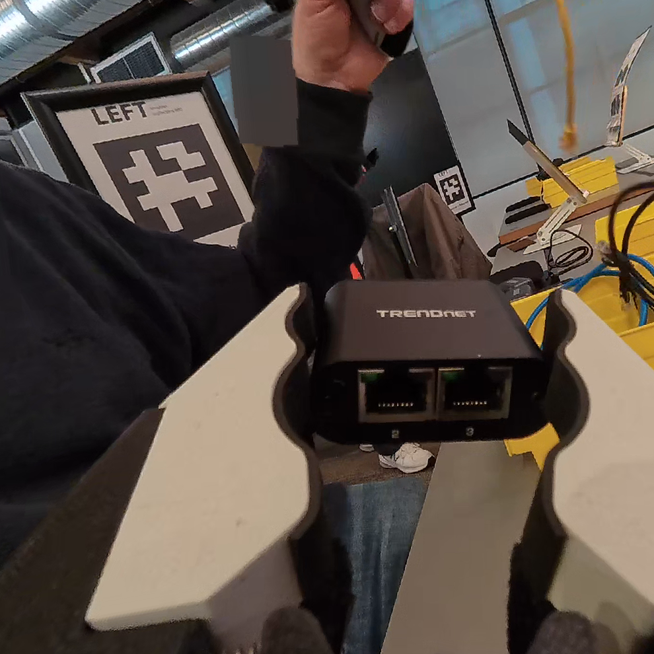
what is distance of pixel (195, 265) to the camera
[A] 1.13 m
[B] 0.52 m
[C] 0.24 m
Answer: [B]
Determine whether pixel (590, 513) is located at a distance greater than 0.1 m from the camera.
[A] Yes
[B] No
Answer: [B]
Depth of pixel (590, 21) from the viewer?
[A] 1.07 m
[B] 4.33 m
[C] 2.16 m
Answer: [B]
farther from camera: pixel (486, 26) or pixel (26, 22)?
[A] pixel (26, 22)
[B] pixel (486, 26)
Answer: [B]
